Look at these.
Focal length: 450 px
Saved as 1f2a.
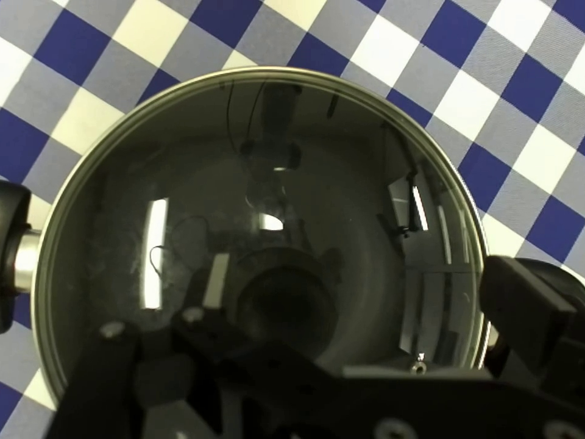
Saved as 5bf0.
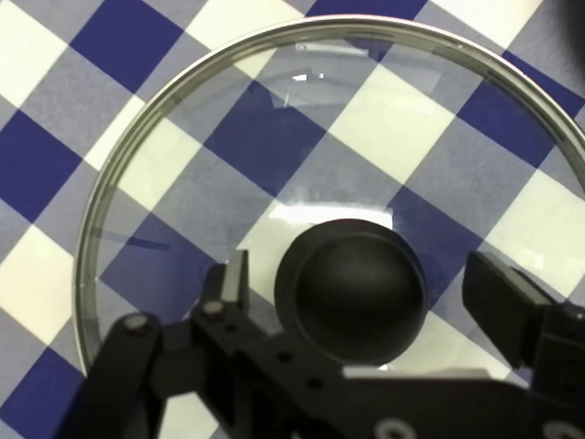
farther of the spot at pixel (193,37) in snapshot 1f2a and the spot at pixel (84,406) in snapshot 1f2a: the spot at pixel (193,37) in snapshot 1f2a
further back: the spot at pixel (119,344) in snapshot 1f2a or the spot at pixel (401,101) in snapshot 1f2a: the spot at pixel (401,101) in snapshot 1f2a
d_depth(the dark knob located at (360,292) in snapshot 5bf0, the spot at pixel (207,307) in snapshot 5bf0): 49 millimeters
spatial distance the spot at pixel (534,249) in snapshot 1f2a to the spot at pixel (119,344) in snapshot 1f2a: 368 millimeters
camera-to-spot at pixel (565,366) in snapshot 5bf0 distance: 94 millimeters
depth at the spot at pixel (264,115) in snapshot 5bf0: 215 millimeters
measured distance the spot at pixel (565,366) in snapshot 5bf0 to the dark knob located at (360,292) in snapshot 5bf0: 78 millimeters
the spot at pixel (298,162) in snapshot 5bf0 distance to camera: 214 millimeters
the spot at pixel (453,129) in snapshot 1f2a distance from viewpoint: 369 millimeters
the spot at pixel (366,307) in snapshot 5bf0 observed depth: 166 millimeters
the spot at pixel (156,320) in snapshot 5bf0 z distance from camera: 112 millimeters
